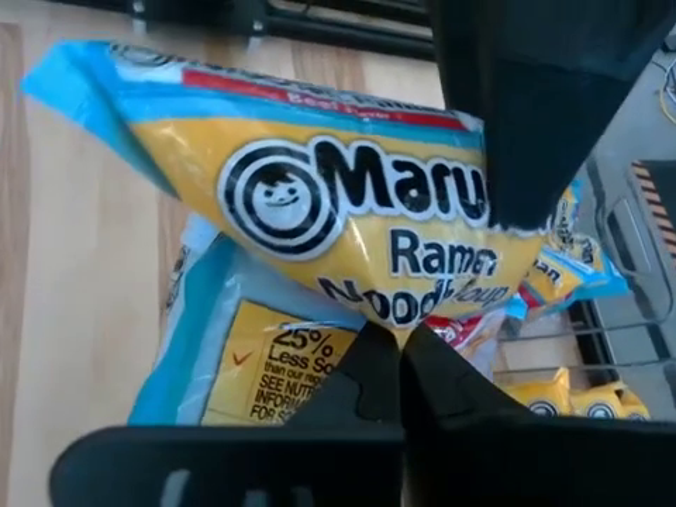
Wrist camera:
Prompt: Camera-to-light-blue Maruchan packet seen at (349,211) range? Reply in plain English.
Response: About 8.8 cm from the camera.

Prompt: camera to pixel (368,71) distance pls
Reply in plain English.
Response: 51.5 cm.

Prompt: Measure how far pixel (296,333) and the light-blue Maruchan packet seen at (349,211) are from each other. Reply in plain English.
Response: They're about 3.5 cm apart.

Prompt: Check whether pixel (548,275) lies at a greater depth than pixel (554,99).
Response: Yes

Prompt: 4.8 cm: is pixel (180,68) farther than that from the camera?
Response: Yes

Prompt: I'd like the distance from the camera to pixel (517,223). Reply in plain English.
Response: Around 10.4 cm.

Prompt: Please tell me the depth of pixel (296,333) as seen from the camera. Reply in plain English.
Response: 10.7 cm.

Prompt: What distance separates pixel (211,283) from the camera? Reply in plain English.
Response: About 10.9 cm from the camera.

